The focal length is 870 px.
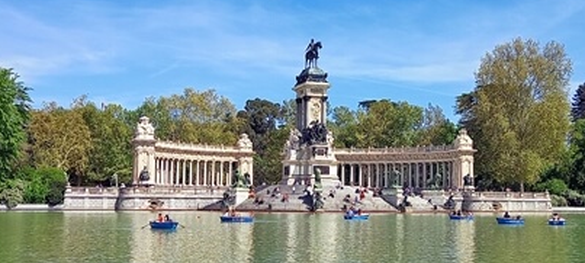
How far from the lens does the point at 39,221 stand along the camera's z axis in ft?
171

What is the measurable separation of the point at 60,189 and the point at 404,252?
157ft

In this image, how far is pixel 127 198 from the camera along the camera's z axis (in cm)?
7534

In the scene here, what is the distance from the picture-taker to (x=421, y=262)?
28.2 metres

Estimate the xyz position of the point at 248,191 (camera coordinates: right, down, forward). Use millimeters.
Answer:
(-3769, 5185, 76071)

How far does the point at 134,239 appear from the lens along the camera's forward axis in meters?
38.1

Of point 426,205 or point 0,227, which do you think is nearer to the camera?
point 0,227

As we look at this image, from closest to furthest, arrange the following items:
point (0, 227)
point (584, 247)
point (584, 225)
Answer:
point (584, 247), point (0, 227), point (584, 225)

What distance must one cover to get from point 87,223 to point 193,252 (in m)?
21.7

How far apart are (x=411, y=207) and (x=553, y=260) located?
46.7m

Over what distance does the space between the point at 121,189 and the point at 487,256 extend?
168 feet

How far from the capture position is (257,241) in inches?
1434

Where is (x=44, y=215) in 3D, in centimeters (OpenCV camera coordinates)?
(-1717, 584, 6101)

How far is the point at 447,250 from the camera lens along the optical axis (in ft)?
107

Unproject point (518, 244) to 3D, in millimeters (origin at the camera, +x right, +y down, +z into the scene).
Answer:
(9463, 4732, 36151)

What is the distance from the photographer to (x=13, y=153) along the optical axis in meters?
73.8

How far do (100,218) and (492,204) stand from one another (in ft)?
120

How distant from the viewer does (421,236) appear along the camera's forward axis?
4194cm

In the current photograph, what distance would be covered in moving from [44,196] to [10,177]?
11.2 ft

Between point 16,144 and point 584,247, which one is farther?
point 16,144

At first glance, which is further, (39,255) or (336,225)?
(336,225)

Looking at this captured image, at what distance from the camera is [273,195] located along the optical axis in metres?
75.9

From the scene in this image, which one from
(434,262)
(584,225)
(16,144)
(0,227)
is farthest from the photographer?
(16,144)
